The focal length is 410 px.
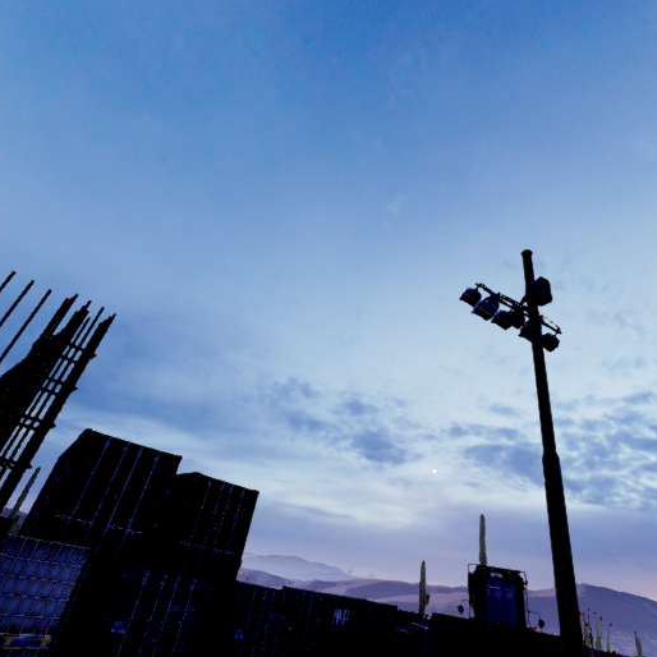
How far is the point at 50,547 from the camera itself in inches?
300

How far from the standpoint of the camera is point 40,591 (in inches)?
291

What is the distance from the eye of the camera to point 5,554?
735 centimetres

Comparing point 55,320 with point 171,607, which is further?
point 171,607

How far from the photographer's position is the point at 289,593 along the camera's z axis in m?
13.3

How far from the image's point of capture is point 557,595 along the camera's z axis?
7124 mm

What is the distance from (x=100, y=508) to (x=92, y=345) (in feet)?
20.0

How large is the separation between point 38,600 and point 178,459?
14.5 feet

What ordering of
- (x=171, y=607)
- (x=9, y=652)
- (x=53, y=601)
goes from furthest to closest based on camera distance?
(x=171, y=607) > (x=53, y=601) > (x=9, y=652)

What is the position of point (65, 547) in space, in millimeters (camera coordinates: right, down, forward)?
(-4520, 3795, 7765)

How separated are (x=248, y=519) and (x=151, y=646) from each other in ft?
14.5

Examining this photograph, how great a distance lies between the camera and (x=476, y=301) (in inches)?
434

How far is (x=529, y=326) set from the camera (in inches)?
392

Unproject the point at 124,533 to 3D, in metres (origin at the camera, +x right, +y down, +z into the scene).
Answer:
(-4.76, 4.83, 10.44)

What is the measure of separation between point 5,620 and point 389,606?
19091mm

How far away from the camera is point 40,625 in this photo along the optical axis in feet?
24.0

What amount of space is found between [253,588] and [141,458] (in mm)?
5056

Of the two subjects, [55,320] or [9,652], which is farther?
[9,652]

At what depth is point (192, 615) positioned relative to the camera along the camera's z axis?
10.7m

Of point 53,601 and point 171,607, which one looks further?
point 171,607

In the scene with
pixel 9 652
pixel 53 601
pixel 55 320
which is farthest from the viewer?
pixel 53 601

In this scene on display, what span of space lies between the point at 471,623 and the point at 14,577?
983 centimetres

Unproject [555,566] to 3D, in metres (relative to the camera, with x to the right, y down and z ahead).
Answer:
(4.12, 4.25, 7.32)
